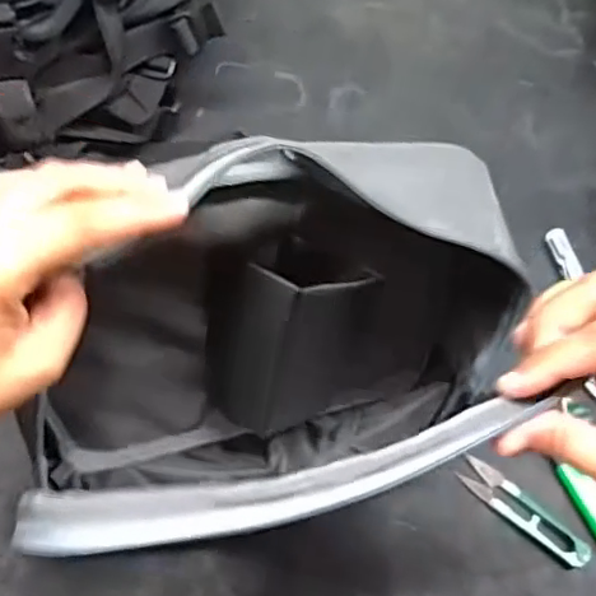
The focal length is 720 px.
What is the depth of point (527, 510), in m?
0.493
